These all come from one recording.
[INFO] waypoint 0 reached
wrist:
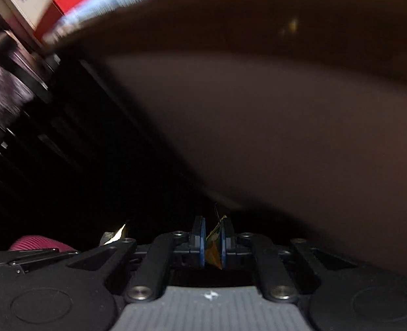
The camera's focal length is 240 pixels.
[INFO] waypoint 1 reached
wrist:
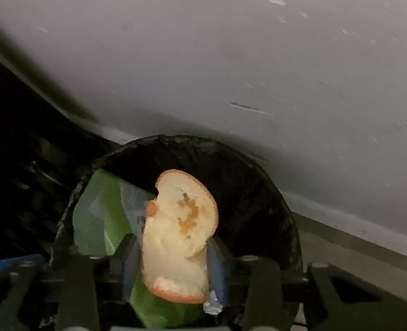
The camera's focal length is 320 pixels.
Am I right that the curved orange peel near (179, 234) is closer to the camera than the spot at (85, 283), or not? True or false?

False.

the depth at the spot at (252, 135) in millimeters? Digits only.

298

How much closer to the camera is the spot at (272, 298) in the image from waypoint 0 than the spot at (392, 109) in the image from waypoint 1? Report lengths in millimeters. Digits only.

105

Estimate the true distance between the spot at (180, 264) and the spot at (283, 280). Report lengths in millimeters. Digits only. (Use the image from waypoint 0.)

47

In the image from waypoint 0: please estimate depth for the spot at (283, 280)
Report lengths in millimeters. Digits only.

62

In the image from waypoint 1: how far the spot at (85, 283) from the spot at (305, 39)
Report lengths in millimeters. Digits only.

146

